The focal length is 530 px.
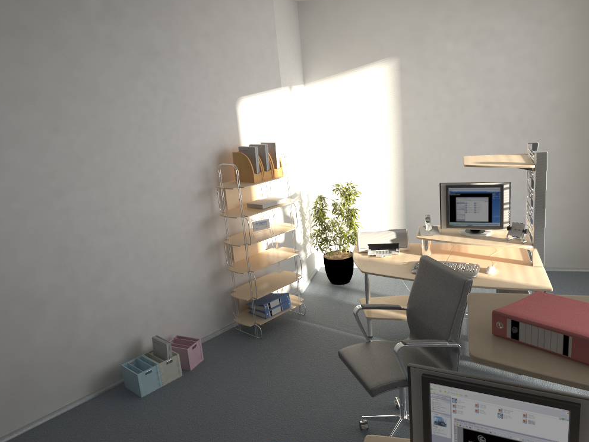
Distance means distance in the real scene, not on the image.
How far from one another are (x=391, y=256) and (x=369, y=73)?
226 centimetres

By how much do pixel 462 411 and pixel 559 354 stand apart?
0.39m

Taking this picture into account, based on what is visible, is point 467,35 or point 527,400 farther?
point 467,35

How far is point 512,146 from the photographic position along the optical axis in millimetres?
5385

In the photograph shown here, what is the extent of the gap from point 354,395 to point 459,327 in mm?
1135

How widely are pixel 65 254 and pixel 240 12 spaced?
2.54 meters

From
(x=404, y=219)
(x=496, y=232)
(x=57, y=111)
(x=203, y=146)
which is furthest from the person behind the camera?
(x=404, y=219)

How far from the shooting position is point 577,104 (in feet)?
16.8

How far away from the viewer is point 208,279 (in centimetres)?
473

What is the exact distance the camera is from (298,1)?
18.2 feet

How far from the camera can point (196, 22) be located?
432 centimetres

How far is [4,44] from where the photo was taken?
3332 millimetres

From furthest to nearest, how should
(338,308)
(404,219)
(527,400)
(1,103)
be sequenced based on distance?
(404,219) → (338,308) → (1,103) → (527,400)

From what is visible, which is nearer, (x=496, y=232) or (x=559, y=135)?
(x=496, y=232)

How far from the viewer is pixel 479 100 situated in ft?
17.6

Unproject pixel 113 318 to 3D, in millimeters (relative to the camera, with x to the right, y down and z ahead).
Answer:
(-1405, 754, 4095)

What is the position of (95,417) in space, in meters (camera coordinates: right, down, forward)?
(-1.42, 1.40, 3.77)

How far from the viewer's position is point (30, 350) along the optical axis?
12.0 feet

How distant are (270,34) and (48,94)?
217cm

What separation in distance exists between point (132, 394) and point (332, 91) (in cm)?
364

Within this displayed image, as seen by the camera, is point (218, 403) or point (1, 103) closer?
point (1, 103)

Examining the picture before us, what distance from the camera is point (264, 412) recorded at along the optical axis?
11.9 feet

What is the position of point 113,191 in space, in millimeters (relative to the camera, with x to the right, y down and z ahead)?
(-1368, -222, 3972)
